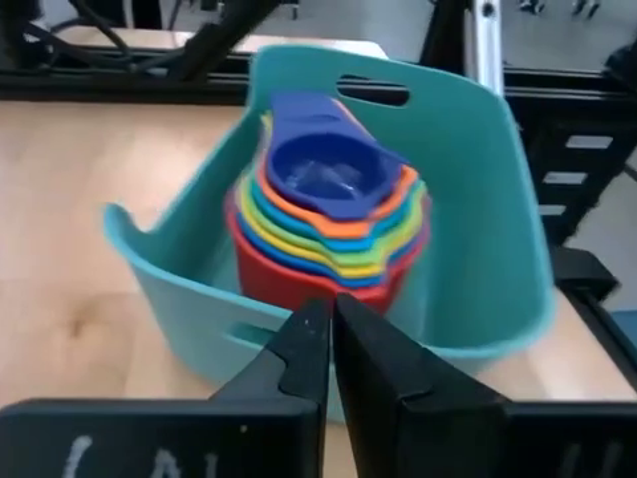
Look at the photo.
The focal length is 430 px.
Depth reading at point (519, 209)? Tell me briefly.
The depth at point (519, 209) is 18.3 centimeters.
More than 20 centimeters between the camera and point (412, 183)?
No
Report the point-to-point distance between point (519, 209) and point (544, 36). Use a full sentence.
Measured in 3D, the distance from point (519, 209) to point (544, 36) is 365.6 centimeters.
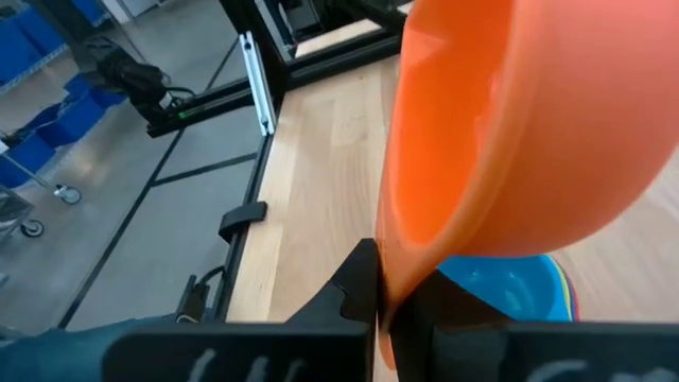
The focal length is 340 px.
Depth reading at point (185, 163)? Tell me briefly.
The depth at point (185, 163) is 228.7 centimeters.
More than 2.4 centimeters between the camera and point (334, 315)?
Yes
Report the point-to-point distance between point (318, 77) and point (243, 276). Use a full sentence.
Measured in 3D, the distance from point (318, 77) to point (243, 276) is 34.1 centimeters.
